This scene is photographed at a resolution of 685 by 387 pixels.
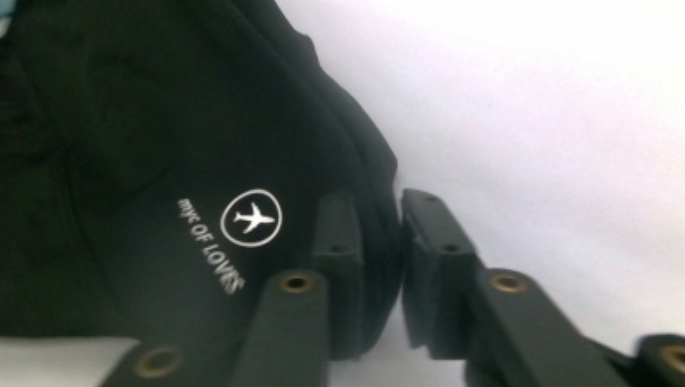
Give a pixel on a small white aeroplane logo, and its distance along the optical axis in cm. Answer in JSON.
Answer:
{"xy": [250, 217], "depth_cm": 13.4}

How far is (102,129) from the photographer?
0.556 ft

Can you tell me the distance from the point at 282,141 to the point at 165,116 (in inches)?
2.38

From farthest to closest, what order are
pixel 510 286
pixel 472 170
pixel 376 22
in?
1. pixel 376 22
2. pixel 472 170
3. pixel 510 286

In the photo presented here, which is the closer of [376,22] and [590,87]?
[590,87]

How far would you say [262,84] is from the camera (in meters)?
0.154

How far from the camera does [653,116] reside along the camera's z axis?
18.5 centimetres

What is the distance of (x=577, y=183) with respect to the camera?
0.168 meters

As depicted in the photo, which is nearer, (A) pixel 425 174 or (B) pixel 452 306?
(B) pixel 452 306

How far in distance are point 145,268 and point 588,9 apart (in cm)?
28.3

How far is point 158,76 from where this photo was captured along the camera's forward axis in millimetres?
171

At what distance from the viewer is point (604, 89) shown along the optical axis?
0.656 feet

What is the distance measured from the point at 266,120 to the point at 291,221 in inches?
1.78

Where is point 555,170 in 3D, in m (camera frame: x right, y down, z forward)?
(0.095, -0.010, 0.174)

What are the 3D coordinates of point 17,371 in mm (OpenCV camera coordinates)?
(-124, 68, 149)

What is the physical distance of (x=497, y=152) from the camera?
184 mm

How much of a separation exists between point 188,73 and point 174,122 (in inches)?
0.87

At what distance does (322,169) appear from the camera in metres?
0.130
